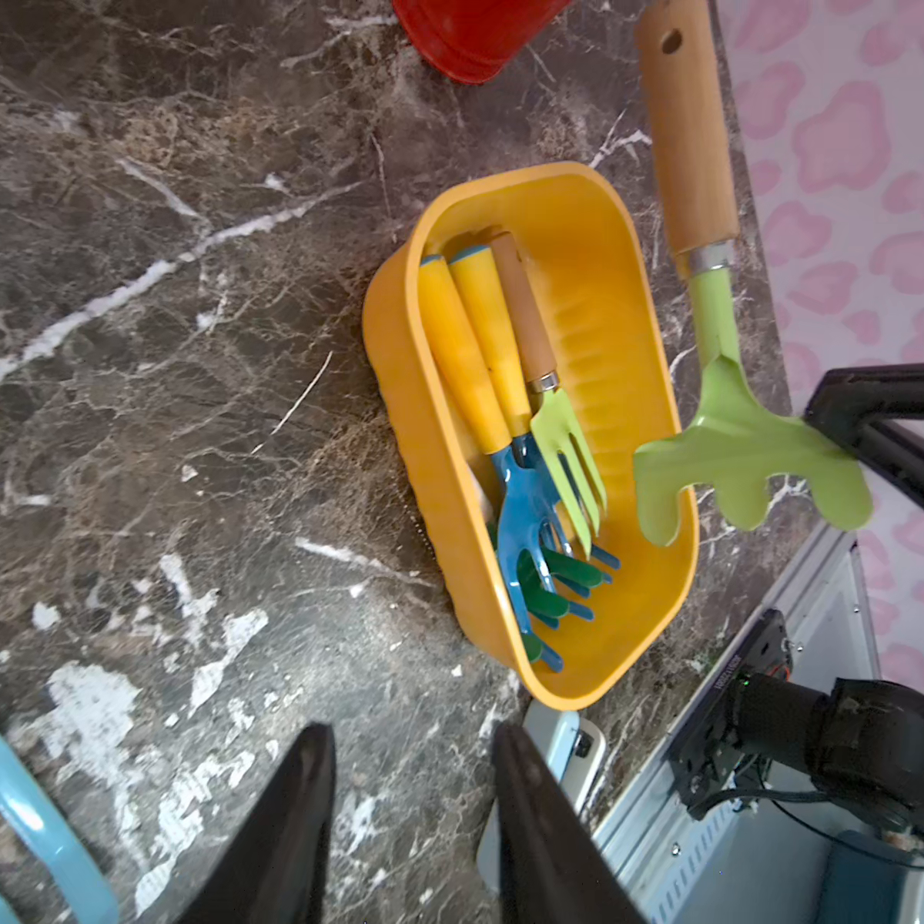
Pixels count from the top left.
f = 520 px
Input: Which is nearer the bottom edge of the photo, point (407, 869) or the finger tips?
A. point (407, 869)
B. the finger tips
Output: A. point (407, 869)
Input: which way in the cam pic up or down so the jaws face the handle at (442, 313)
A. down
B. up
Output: B. up
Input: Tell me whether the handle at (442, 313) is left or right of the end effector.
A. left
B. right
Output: B. right
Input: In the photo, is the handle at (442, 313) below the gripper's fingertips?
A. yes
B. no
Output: B. no
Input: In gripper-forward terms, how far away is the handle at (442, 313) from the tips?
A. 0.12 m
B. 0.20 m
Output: B. 0.20 m
